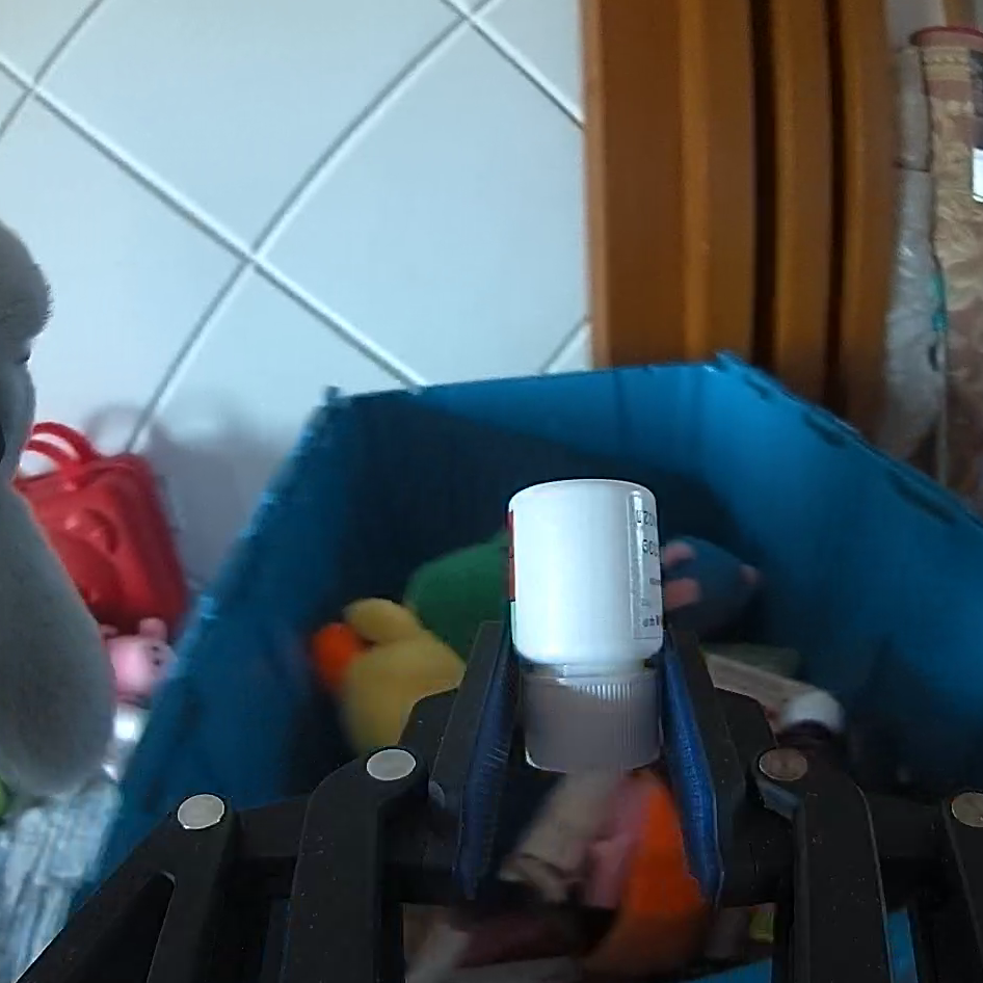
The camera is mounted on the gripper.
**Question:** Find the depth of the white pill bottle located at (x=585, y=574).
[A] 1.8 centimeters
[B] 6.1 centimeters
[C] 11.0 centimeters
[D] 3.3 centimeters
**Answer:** C

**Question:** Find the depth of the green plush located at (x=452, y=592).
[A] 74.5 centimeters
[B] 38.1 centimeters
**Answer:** B

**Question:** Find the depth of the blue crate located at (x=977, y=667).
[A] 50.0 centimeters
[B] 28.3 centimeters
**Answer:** B

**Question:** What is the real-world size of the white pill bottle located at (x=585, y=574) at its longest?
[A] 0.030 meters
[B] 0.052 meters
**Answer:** B

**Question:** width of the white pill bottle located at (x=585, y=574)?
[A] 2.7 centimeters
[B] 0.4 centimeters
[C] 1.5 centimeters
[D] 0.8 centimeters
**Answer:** A

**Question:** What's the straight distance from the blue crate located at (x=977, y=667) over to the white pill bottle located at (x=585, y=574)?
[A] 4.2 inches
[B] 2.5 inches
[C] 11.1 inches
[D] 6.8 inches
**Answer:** C

